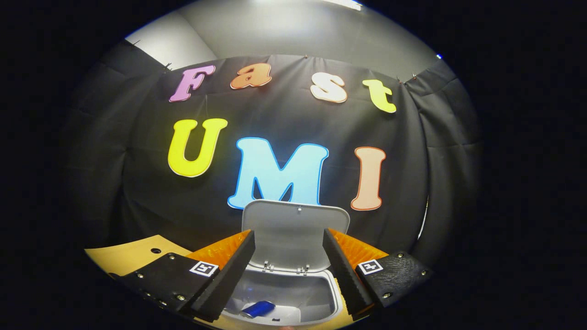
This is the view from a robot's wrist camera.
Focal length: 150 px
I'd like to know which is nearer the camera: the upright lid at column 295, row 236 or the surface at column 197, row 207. Closer: the upright lid at column 295, row 236
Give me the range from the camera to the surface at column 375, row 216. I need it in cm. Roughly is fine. That's 50 centimetres.
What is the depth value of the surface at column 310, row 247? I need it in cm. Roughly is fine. Roughly 23 centimetres.
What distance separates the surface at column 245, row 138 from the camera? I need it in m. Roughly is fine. It's roughly 0.52 metres from the lens.
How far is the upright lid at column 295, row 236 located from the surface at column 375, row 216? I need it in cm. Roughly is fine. It comes to 46 centimetres.
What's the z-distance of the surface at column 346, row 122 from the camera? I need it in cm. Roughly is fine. It's 54 centimetres away.
